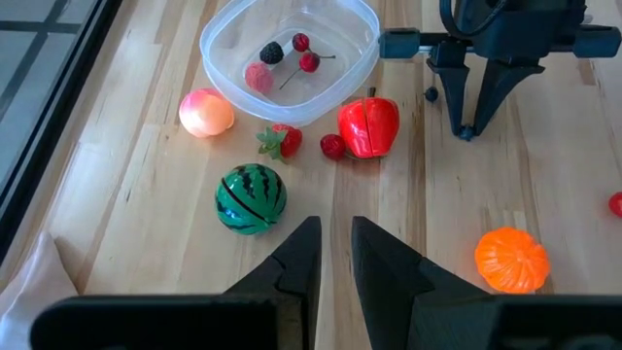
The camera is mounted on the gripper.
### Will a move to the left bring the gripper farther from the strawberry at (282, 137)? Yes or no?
No

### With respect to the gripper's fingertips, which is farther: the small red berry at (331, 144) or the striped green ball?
The small red berry

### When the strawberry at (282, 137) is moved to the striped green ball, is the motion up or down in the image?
Down

